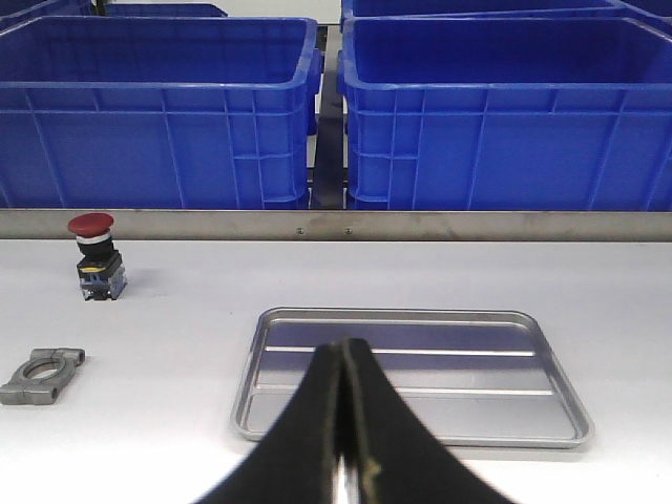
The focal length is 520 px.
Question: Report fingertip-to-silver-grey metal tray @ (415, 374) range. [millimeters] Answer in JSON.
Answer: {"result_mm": 290}

